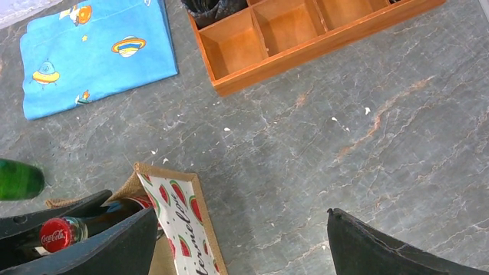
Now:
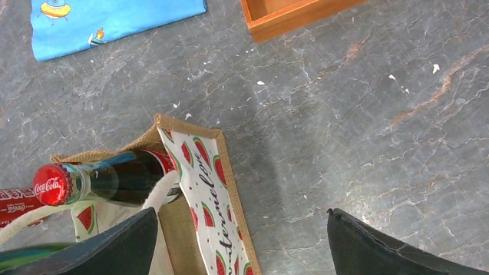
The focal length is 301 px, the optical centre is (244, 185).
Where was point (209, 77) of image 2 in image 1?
[182, 126]
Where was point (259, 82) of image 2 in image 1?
[225, 129]
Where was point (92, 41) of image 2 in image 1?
[78, 101]
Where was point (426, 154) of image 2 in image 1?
[369, 180]
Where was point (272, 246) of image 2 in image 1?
[247, 273]
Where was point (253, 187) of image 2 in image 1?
[226, 219]
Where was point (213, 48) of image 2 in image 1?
[184, 103]
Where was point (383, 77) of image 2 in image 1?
[327, 119]
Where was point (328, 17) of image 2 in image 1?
[278, 74]
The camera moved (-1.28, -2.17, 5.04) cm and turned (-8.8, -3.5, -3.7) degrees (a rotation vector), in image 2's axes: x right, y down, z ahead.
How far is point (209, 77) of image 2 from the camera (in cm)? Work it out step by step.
Same point in image 1: (182, 126)
Lens distortion: small
Without the rotation = (182, 126) rotated by (8.8, 3.5, 3.7) degrees = (204, 74)
Shift in x = 204 - 209 = -5 px, too small to triangulate
Estimated depth ≈ 41.2 cm
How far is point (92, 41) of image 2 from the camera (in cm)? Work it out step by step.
Same point in image 1: (78, 101)
Lens distortion: small
Without the rotation = (78, 101) rotated by (8.8, 3.5, 3.7) degrees = (100, 42)
Shift in x = 100 - 92 = 8 px, too small to triangulate
Estimated depth ≈ 43.9 cm
